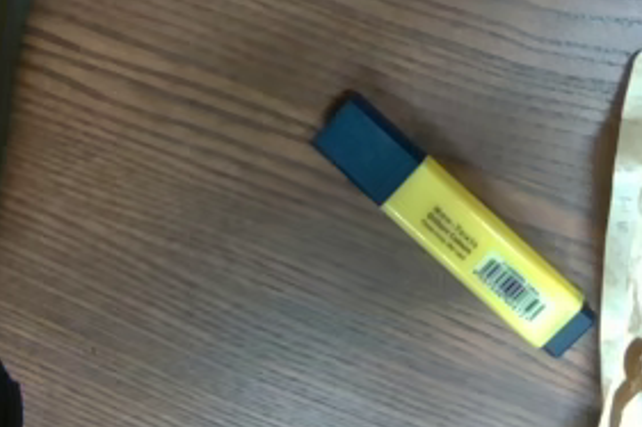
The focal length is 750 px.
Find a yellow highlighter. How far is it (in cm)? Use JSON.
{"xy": [375, 156], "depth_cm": 25.1}
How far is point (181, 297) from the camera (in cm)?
28.3
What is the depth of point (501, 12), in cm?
25.8
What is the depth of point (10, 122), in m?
0.28
